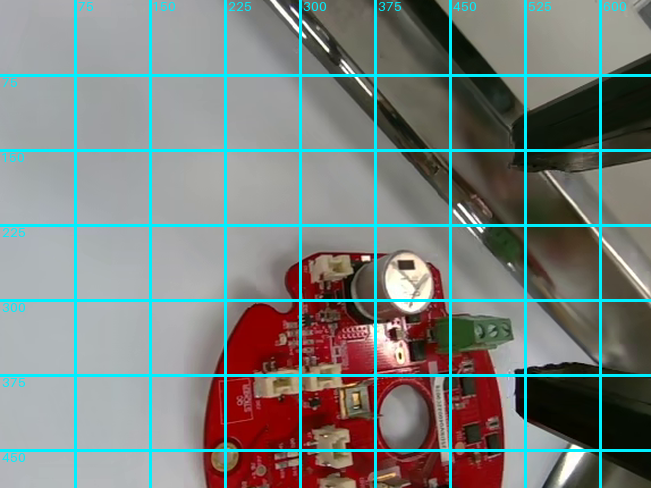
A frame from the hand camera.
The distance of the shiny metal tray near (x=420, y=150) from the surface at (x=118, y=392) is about 11.0 cm.
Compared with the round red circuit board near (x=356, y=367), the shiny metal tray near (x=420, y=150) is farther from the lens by 2.9 cm.
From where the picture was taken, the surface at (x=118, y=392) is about 10.3 cm away.
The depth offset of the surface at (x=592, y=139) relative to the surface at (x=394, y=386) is -3.7 cm.
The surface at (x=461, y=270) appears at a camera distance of 14.3 cm.
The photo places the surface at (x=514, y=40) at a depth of 18.6 cm.
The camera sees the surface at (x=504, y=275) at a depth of 14.8 cm.
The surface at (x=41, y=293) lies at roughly 10.2 cm from the camera.
